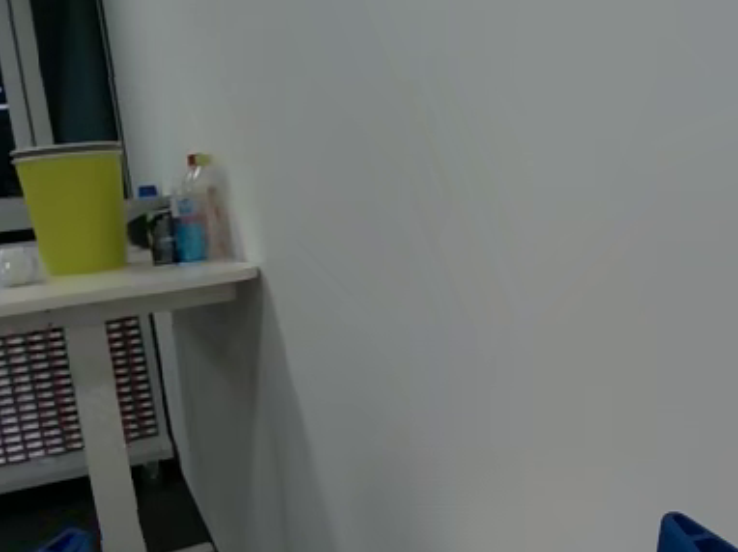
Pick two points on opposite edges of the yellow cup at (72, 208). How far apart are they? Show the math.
Actual size ≈ 17.0 cm
Opposite edges: (29, 213), (122, 204)
Apparent size = sqrt((122 - 29)^2 + (213 - 204)^2) = 93 px
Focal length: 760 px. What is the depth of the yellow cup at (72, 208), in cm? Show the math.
Distance = focal length * actual size / apparent size = 760 * 17.0 / 93 = 138.9 cm
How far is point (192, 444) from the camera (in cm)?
272.1
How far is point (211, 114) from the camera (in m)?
1.510
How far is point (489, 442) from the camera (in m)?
0.674
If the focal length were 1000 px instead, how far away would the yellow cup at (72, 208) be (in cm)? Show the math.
Distance = focal length * actual size / apparent size = 1000 * 17.0 / 93 = 182.8 cm
